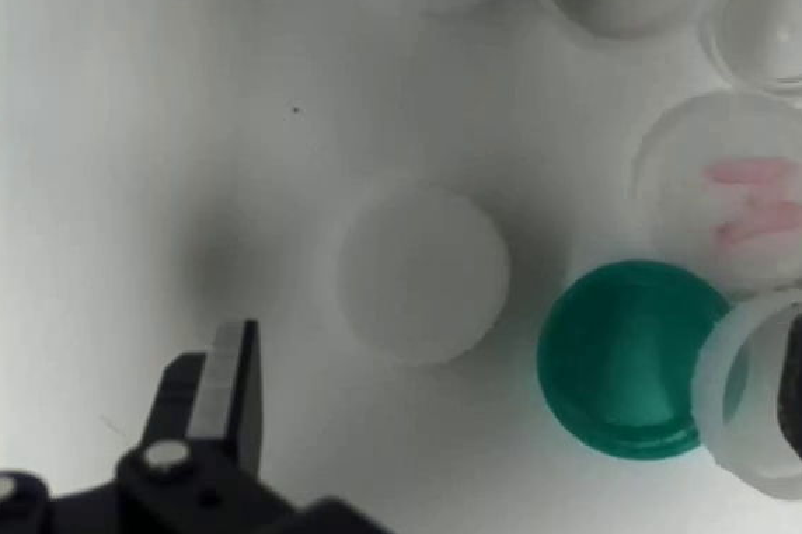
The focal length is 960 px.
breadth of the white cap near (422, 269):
1.4 inches
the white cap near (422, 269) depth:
8.0 inches
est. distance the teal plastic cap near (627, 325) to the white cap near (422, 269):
1.7 inches
